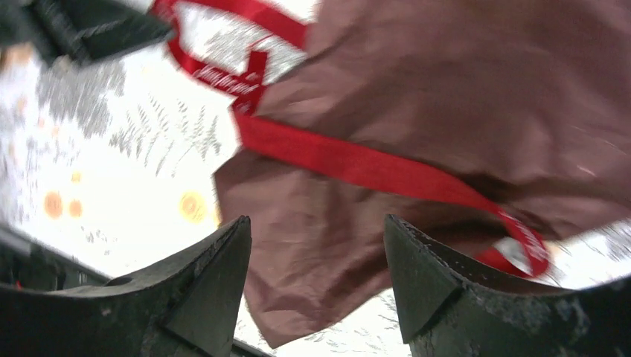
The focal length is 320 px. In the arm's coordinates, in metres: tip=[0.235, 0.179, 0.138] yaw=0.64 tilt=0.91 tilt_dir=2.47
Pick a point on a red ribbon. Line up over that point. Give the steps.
Red ribbon: pixel (367, 167)
Where the gripper would land: (353, 207)
Gap right in the image ≈ 0.010 m
Gap up in the image ≈ 0.027 m
Image right, in the arm's axes = (cos(yaw), sin(yaw)) = (cos(0.64), sin(0.64)) = (0.802, 0.597)
Image up, in the arm's axes = (-sin(yaw), cos(yaw)) = (-0.597, 0.802)
Move = gap right · image right + gap up · image up = 0.010 · (0.802, 0.597) + 0.027 · (-0.597, 0.802) = (-0.008, 0.028) m
Target = tip + move = (0.235, 0.179) + (-0.008, 0.028) = (0.227, 0.207) m
Length of the move = √((-0.008)² + 0.028²) = 0.029 m
Already lined up (within 0.02 m)? 0.029 ≥ 0.02, so no
